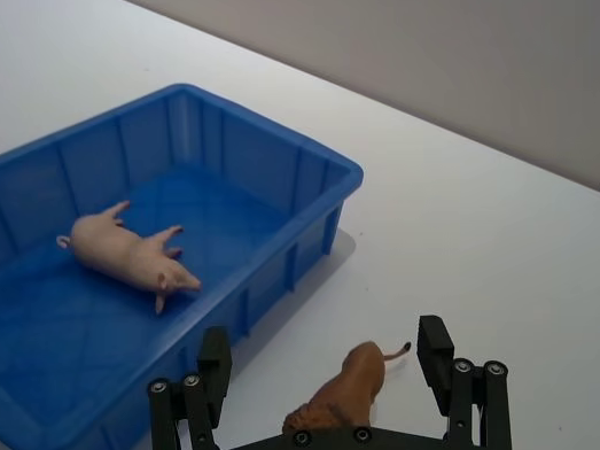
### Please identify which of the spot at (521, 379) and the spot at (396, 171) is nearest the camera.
Should be the spot at (521, 379).

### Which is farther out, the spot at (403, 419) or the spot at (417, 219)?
The spot at (417, 219), by depth.

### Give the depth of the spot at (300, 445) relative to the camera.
About 11.0 cm.

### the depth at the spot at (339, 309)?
Depth: 30.5 cm.

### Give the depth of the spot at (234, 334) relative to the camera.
26.8 cm, roughly.

